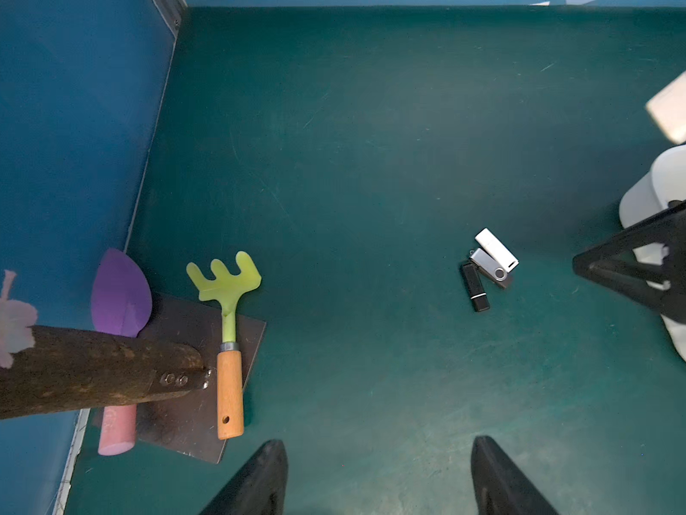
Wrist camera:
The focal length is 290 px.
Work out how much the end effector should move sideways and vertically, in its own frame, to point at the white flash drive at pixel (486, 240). right by 0.126 m / down by 0.041 m
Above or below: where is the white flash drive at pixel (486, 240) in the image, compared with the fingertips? above
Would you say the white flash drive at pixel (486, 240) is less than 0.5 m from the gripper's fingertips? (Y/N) Y
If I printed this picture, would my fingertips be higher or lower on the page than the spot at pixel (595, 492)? higher
